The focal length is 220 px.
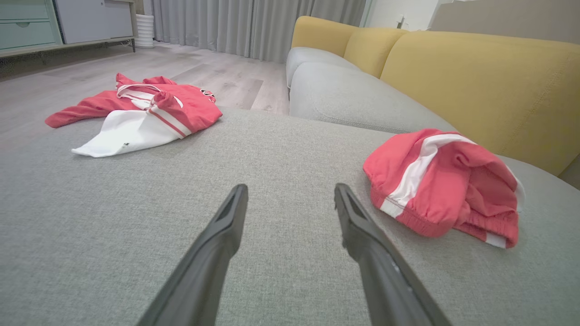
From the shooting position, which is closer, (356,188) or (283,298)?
(283,298)

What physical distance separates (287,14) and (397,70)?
258.9 cm

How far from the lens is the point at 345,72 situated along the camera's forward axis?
1.249m

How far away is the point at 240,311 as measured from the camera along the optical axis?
157 mm

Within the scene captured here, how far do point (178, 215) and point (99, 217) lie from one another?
0.066 m

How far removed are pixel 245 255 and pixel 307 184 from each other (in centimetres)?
11.6

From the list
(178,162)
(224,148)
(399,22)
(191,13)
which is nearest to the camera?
(178,162)

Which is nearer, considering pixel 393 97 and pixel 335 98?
pixel 335 98

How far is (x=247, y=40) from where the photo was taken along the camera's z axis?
337.2cm

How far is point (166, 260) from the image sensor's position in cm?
17.2

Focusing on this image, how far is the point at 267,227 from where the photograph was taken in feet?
0.687

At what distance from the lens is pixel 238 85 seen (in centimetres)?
198.2

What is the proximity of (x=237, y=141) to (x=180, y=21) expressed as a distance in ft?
13.034

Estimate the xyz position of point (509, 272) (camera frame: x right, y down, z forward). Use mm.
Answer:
(227, 103, 217)

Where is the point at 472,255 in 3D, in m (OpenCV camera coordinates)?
(0.191, 0.087, 0.225)

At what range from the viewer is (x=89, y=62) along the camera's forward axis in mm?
1831

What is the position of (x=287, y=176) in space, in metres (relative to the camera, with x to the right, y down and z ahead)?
(-0.003, 0.004, 0.274)

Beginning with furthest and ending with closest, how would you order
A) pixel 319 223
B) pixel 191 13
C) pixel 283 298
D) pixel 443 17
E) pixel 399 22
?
pixel 191 13
pixel 399 22
pixel 443 17
pixel 319 223
pixel 283 298

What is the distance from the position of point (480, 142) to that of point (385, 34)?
4.305 ft

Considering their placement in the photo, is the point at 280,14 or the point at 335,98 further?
the point at 280,14

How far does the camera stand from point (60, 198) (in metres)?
0.197

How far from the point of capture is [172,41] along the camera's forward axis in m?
3.361

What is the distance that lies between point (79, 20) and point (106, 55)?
19.82 inches
